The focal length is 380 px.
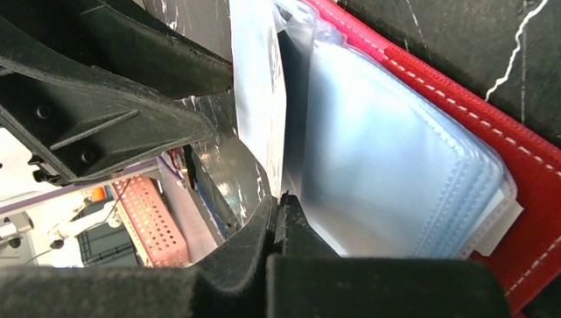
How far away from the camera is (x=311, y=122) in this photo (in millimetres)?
136

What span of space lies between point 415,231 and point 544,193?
0.116 feet

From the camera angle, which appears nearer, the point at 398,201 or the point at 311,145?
the point at 398,201

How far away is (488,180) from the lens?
0.243ft

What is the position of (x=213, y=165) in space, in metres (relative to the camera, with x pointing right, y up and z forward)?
(-0.059, -0.005, 0.337)

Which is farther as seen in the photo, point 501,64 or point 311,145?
point 311,145

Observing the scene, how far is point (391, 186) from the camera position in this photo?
104 mm

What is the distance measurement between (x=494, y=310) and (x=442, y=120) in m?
0.060

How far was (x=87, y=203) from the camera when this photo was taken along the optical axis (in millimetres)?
1423

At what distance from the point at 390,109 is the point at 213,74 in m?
0.129

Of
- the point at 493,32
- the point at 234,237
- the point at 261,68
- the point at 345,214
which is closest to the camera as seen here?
the point at 493,32

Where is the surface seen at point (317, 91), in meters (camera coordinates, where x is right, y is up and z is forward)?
(0.012, 0.022, 0.126)

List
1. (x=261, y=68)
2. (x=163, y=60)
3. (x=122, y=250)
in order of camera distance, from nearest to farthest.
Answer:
(x=261, y=68)
(x=163, y=60)
(x=122, y=250)

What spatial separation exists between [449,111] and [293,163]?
0.081 m

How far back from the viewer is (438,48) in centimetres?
8.5

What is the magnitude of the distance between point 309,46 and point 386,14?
1.24 inches

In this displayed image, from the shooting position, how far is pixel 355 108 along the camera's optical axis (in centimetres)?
10.9

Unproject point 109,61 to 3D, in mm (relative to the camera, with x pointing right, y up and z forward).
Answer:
(-94, 53, 212)

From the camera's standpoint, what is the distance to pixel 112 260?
268.4cm

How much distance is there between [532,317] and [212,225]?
37.4 centimetres

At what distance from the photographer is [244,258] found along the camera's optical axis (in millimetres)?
82

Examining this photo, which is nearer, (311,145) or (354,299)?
(354,299)

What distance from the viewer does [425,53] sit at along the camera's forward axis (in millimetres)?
89
